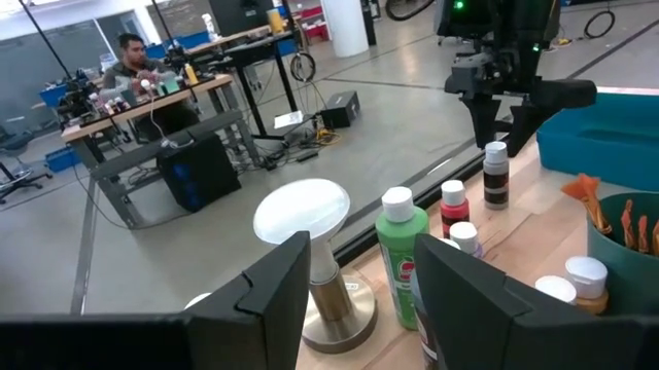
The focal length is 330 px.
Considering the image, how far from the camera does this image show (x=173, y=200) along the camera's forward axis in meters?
2.888

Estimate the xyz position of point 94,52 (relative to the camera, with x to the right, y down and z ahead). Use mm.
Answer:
(-3317, -1886, 4593)

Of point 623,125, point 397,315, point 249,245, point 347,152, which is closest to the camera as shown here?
point 397,315

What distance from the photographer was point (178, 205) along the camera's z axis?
2.779 metres

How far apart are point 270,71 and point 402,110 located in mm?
2446

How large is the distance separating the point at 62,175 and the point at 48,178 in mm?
218

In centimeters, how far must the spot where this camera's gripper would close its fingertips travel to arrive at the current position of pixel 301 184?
23.3

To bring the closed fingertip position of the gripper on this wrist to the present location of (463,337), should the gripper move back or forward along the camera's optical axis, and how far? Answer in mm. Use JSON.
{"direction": "back", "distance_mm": 35}

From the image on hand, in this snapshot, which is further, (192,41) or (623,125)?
(192,41)

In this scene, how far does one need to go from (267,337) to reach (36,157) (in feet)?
18.517

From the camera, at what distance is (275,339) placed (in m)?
0.067

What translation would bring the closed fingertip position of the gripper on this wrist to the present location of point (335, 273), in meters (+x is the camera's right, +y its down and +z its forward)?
(-0.007, 0.071, 0.242)

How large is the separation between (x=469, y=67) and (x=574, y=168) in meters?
0.263

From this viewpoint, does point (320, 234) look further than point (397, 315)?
No

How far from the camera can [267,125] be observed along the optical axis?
3.533 m

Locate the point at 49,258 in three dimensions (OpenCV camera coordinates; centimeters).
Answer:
(-217.5, 54.3, 254.0)

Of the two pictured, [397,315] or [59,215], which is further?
[59,215]

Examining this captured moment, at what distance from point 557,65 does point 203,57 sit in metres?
3.345

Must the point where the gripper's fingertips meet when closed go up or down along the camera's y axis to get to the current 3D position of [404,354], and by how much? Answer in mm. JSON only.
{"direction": "down", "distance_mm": 152}

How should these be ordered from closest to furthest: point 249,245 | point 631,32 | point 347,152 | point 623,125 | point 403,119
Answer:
1. point 623,125
2. point 249,245
3. point 347,152
4. point 403,119
5. point 631,32

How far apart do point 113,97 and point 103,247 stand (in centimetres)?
114.0

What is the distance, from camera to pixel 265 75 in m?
4.909

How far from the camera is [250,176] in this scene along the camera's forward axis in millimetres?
2914

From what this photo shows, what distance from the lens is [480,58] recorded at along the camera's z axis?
0.398 meters

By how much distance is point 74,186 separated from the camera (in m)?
3.862

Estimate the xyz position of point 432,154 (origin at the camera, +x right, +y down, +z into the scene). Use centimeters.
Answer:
(73.5, -24.5, 243.6)

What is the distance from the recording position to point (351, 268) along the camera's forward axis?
46.5 centimetres
